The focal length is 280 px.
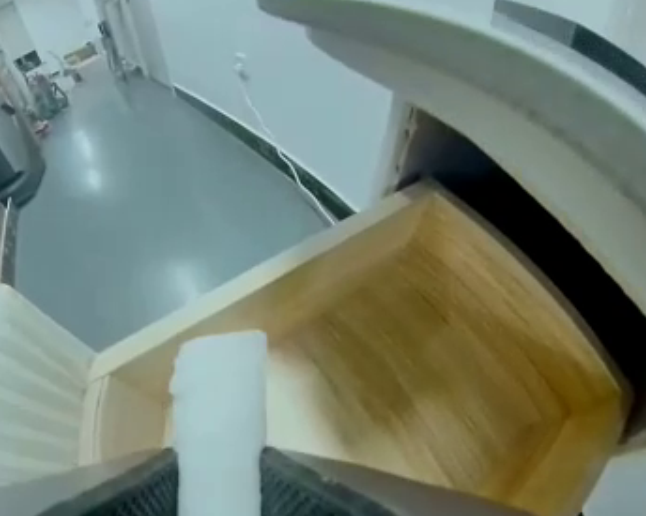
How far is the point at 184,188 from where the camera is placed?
1.232 meters

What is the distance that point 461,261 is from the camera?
0.240 meters

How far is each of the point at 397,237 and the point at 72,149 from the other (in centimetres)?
232.1

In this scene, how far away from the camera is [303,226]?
113.0 cm

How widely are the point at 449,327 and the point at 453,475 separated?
0.128 metres

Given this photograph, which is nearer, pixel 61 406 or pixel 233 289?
pixel 61 406

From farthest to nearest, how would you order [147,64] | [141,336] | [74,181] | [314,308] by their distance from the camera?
[147,64] → [74,181] → [314,308] → [141,336]

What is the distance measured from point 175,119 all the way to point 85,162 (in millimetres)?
679

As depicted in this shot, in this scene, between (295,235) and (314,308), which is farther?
(295,235)

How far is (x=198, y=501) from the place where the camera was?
7.1 cm

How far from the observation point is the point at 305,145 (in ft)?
3.736

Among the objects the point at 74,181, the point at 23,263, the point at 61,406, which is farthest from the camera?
the point at 74,181

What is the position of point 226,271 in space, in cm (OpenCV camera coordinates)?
(-33.0, 4.0, 95.1)

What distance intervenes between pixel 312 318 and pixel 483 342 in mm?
153

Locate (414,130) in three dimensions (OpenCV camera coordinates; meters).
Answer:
(0.067, -0.090, 0.209)

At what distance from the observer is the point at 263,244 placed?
104.8 cm

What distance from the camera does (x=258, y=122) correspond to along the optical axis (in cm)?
132.2

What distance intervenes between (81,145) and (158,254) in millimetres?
1453

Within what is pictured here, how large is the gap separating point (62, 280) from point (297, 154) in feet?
3.640

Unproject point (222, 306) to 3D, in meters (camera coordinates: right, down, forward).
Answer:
(-0.055, 0.027, 0.149)

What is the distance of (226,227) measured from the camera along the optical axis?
3.558 ft

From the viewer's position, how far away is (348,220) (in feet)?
0.665

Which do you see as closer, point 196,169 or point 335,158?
point 335,158
